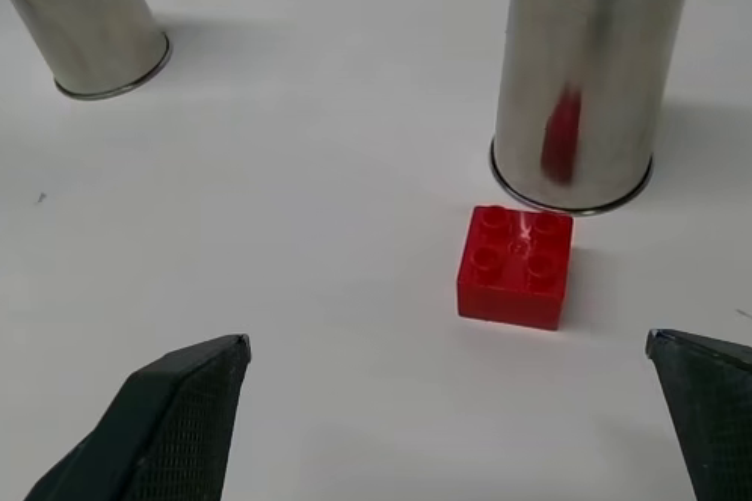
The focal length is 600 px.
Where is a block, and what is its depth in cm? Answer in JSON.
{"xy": [512, 276], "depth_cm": 18.0}
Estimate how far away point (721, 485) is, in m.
0.081
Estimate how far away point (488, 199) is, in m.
0.223
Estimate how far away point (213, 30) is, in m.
0.304
